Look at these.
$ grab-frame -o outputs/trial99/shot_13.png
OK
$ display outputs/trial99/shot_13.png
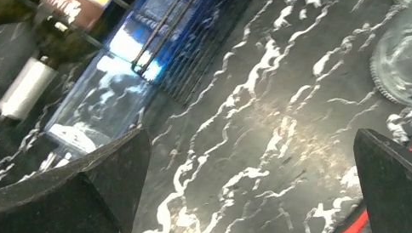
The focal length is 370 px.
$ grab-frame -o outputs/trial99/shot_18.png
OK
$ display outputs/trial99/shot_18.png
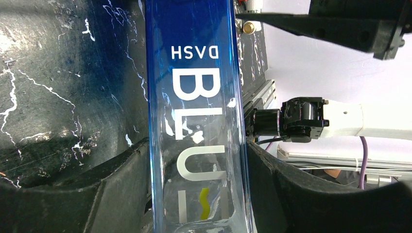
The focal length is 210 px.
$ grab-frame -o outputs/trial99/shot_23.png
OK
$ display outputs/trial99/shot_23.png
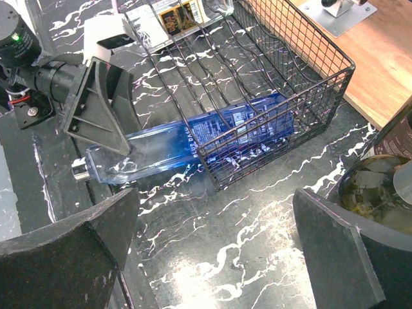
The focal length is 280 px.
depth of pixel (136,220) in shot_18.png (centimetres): 10.6
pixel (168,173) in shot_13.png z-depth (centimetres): 41.2
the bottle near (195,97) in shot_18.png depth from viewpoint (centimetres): 12.6
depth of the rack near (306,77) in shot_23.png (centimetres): 47.0
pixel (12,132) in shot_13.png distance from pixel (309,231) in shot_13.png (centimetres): 34.6
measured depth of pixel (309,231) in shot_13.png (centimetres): 37.7
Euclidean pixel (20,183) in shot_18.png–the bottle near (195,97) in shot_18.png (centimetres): 11.1
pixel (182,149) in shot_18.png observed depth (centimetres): 12.2
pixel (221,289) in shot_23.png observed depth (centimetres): 37.1
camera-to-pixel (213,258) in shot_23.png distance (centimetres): 38.8
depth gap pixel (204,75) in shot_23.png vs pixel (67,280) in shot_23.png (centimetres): 43.0
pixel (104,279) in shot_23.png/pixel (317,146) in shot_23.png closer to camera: pixel (104,279) in shot_23.png
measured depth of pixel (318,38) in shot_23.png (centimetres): 48.8
